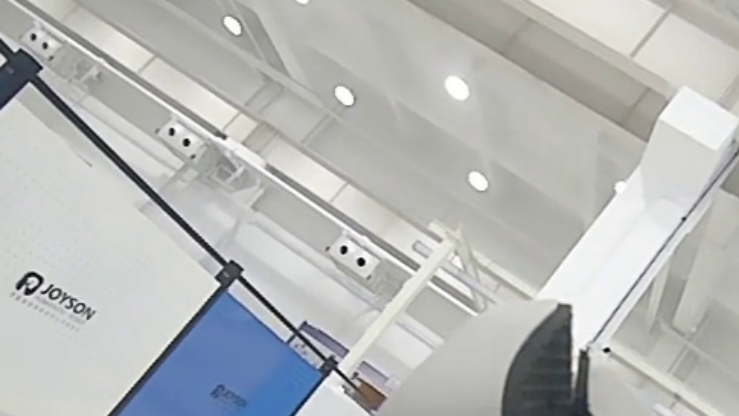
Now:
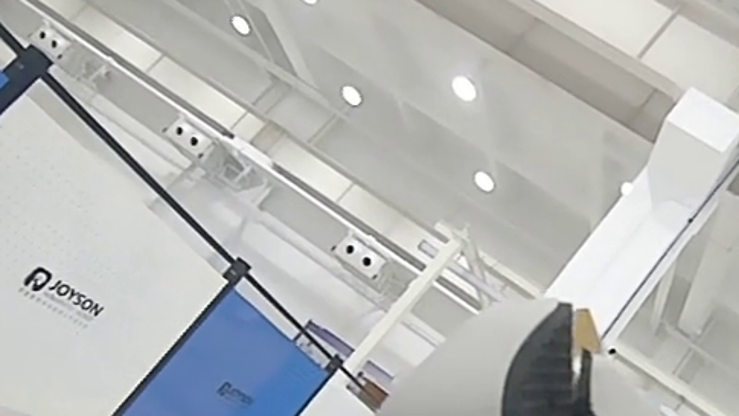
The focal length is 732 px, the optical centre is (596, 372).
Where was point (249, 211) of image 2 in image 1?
[242, 212]
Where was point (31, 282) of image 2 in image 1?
[22, 286]
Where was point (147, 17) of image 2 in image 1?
[138, 18]
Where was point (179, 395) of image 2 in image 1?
[172, 398]
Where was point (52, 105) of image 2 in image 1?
[42, 109]
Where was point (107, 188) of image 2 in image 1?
[99, 190]
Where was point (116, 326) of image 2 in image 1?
[108, 330]
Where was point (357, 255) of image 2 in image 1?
[351, 255]
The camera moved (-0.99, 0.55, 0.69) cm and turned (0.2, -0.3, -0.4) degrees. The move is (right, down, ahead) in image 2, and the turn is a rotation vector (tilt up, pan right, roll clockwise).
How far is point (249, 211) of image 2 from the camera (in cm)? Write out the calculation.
Match in image 1: (242, 212)
Lens distortion: small
Corrected for the turn = (242, 212) rotated by (-0.2, 0.3, 0.4) degrees = (248, 213)
Shift in y = 213 − 211 = 2 px, too small to triangulate
Depth by eye ≈ 653.9 cm
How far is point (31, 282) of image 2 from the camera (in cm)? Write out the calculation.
Match in image 1: (22, 286)
Lens distortion: too large to triangulate
Depth by eye ≈ 250.2 cm
